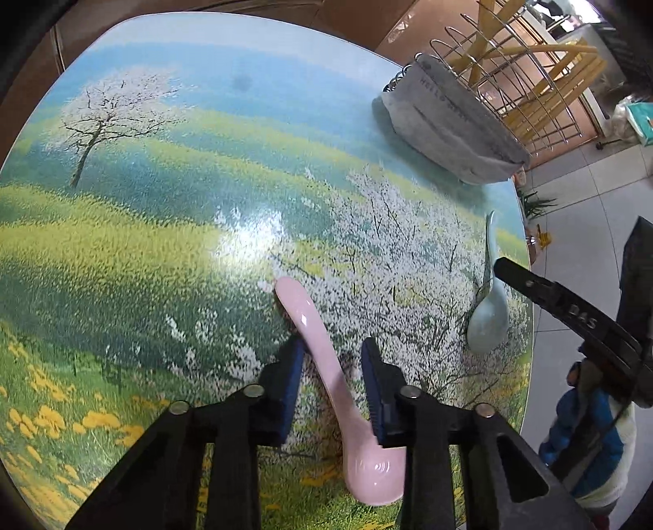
Give the depth of pixel <219, 74> relative to the camera. 12.8 cm
Distance of pixel <481, 156> from the lens? 15.9 cm
What is the range offset of pixel <510, 184> behind pixel <236, 379>? 16.8 cm
Find the distance between the pink spoon at pixel <327, 375> and the camera. 12.3 cm
If I'm looking through this camera, how far away is the desk at pixel <143, 245>? 10.0 cm
How far does pixel <242, 412> lie from the point of view of this shot? 6.7 cm
Depth of pixel <269, 284> from the viewer? 12.5 cm
